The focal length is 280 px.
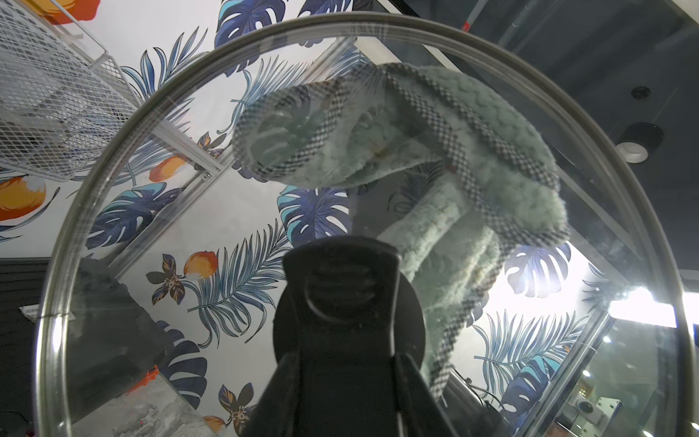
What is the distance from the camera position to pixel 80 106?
0.367 m

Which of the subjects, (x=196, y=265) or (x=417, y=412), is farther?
(x=196, y=265)

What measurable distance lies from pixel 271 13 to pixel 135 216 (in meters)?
0.543

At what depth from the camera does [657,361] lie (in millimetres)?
127

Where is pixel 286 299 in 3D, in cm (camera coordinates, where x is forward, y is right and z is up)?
(9.5, -2.2, -2.6)

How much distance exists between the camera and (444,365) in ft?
0.430

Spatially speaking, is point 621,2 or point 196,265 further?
point 621,2

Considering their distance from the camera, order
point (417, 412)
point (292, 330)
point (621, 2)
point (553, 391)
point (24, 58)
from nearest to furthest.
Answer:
1. point (417, 412)
2. point (292, 330)
3. point (24, 58)
4. point (553, 391)
5. point (621, 2)

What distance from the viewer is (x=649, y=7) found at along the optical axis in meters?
1.387

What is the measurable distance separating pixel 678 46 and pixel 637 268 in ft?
7.310

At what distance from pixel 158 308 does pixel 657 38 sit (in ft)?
8.315

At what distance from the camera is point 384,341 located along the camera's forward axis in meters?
0.089

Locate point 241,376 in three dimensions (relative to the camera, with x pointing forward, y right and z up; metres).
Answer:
(0.741, -0.282, -0.387)

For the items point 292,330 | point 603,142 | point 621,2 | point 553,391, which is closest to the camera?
point 292,330

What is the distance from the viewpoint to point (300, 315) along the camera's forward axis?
88mm

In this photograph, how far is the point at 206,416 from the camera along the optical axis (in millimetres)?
687

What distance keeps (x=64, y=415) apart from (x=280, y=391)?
0.141m

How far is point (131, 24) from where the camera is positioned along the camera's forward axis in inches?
14.44

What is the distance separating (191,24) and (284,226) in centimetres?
46.0

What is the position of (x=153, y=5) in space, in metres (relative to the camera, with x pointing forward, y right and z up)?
(0.372, -0.266, 0.270)

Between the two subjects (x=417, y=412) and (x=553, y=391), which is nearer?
(x=417, y=412)

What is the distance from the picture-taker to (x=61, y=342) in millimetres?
138

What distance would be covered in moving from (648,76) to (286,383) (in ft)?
8.530
